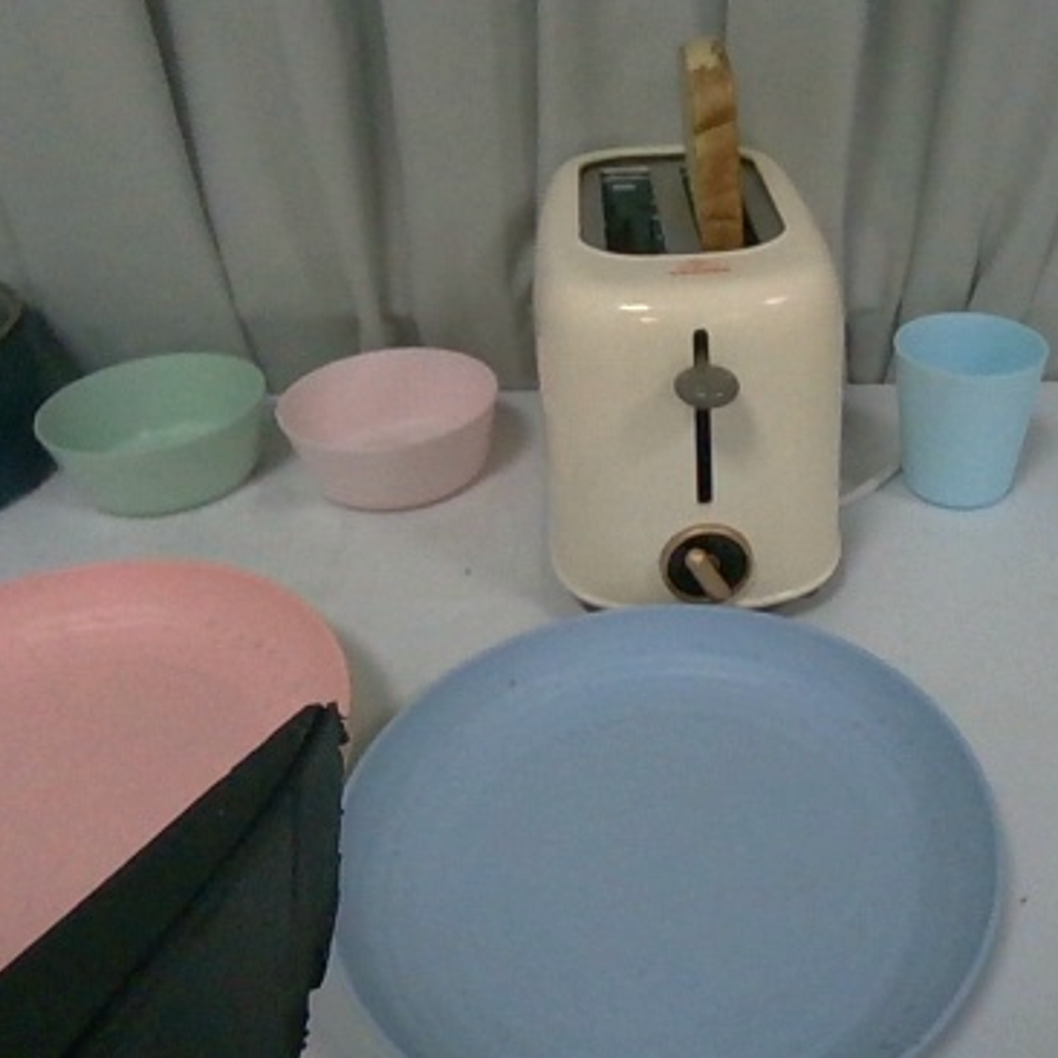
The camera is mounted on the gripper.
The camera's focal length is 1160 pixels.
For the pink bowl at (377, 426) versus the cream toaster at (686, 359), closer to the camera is the cream toaster.
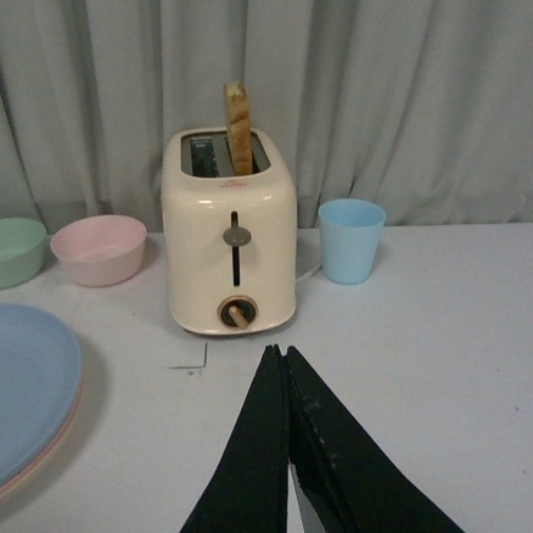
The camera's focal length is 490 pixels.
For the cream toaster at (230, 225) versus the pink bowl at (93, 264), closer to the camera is the cream toaster.
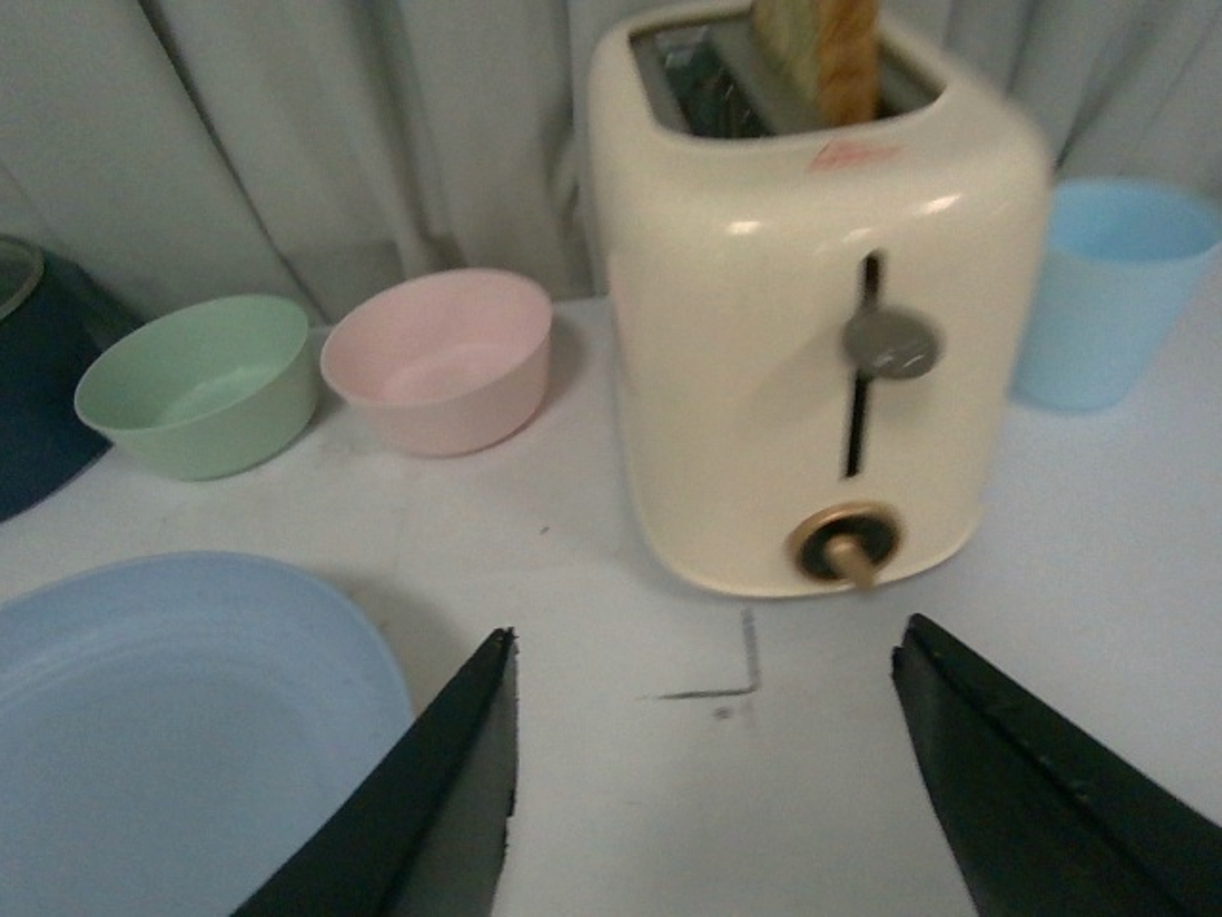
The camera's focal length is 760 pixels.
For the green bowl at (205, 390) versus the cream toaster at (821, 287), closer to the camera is the cream toaster.
